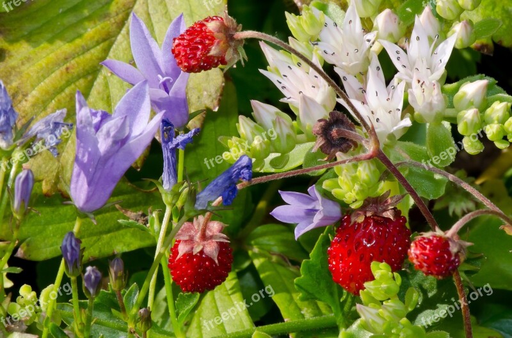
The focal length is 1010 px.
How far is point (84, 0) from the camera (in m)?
0.202
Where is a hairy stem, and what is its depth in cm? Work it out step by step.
Location: (310, 64)
Endpoints: (244, 30), (370, 126)
Apparent size = √((370 − 244)² + (126 − 30)²) = 158 px
True size ≈ 2.4 cm
Distance from the camera = focal length × true size ÷ apparent size = 1010 × 2.4 ÷ 158 = 15.3 cm
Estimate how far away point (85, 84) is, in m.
0.196
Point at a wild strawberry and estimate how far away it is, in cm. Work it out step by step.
Location: (368, 242)
Endpoints: (336, 282), (400, 197)
Apparent size = √((400 − 336)² + (282 − 197)²) = 106 px
True size ≈ 1.7 cm
Distance from the camera = focal length × true size ÷ apparent size = 1010 × 1.7 ÷ 106 = 16.2 cm
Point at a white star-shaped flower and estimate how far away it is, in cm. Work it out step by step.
Location: (377, 101)
Endpoints: (339, 68), (400, 136)
Apparent size = √((400 − 339)² + (136 − 68)²) = 91 px
True size ≈ 1.5 cm
Distance from the camera = focal length × true size ÷ apparent size = 1010 × 1.5 ÷ 91 = 16.6 cm
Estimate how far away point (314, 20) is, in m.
0.167
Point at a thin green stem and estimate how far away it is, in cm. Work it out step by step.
Location: (153, 269)
Endpoints: (129, 322), (185, 215)
Apparent size = √((185 − 129)² + (322 − 215)²) = 121 px
True size ≈ 1.8 cm
Distance from the camera = focal length × true size ÷ apparent size = 1010 × 1.8 ÷ 121 = 15.0 cm
